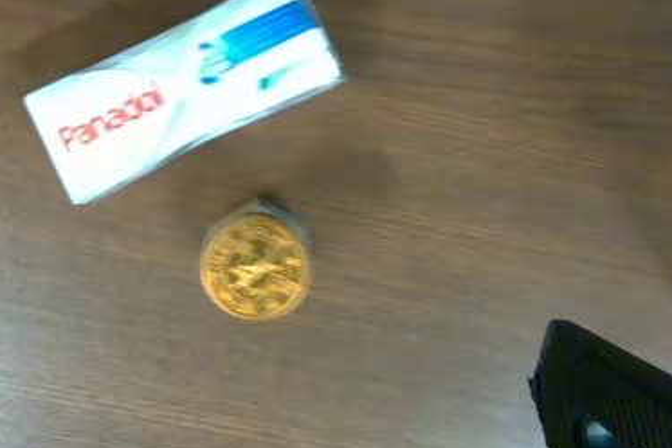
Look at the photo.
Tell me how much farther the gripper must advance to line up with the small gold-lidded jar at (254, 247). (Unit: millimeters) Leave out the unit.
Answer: 106
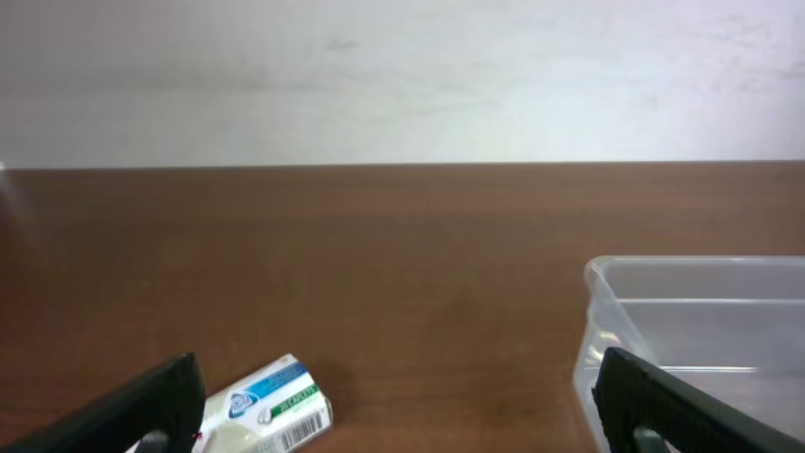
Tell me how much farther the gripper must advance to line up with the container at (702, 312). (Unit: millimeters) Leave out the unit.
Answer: 153
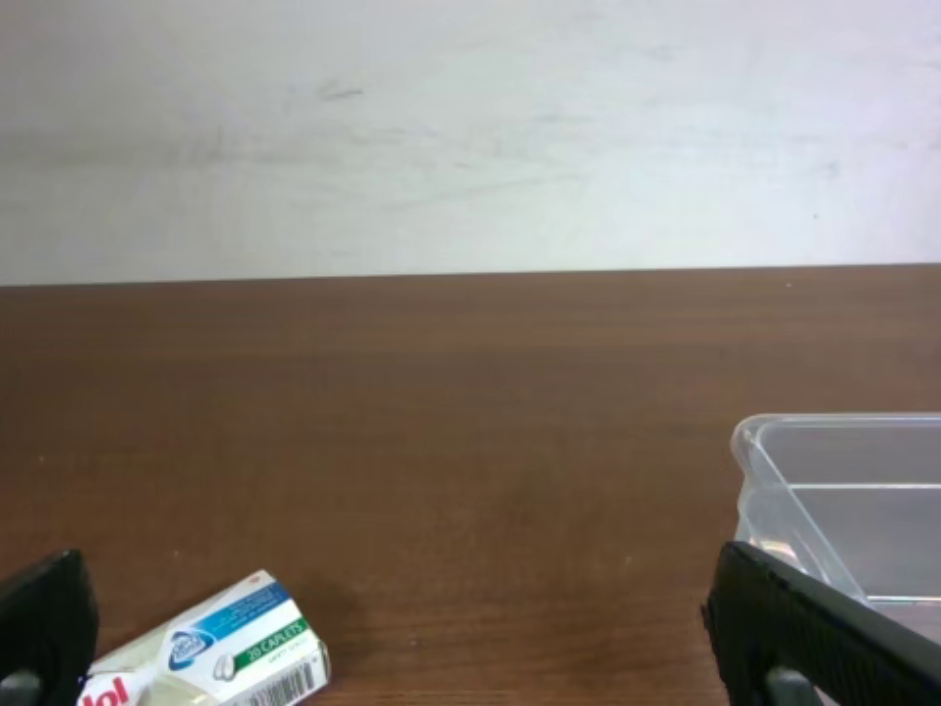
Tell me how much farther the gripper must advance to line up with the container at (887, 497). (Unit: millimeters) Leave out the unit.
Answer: 140
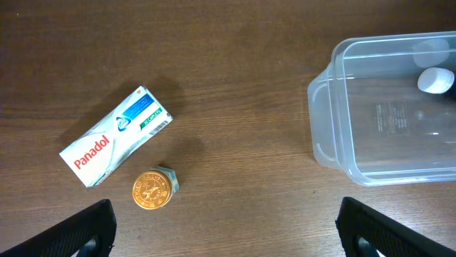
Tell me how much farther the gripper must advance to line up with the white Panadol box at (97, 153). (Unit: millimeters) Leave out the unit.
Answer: 145
